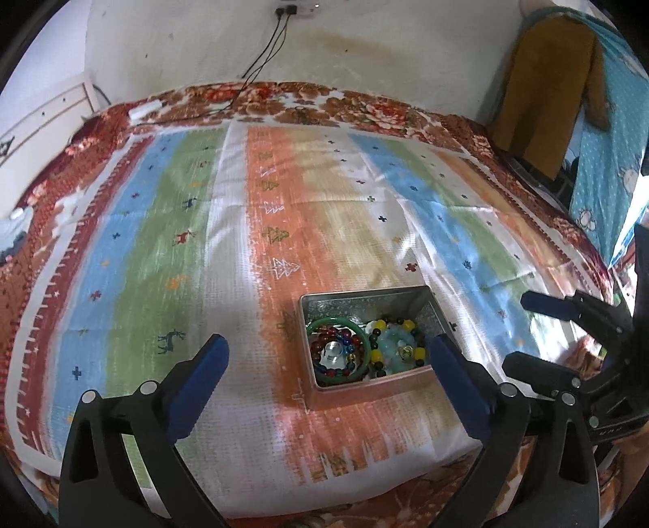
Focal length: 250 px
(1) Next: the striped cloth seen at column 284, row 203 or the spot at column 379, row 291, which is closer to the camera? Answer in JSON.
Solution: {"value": "spot at column 379, row 291"}
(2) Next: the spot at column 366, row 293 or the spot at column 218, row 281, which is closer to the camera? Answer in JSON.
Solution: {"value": "spot at column 366, row 293"}
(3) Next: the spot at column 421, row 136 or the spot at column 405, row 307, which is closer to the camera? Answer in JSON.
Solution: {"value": "spot at column 405, row 307"}
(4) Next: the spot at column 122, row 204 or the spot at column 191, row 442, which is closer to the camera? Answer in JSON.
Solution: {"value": "spot at column 191, row 442"}
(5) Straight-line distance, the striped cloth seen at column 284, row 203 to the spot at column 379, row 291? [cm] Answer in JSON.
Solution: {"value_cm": 25.3}
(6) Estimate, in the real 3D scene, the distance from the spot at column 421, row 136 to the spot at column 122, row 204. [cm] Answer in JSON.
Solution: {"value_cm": 104.4}
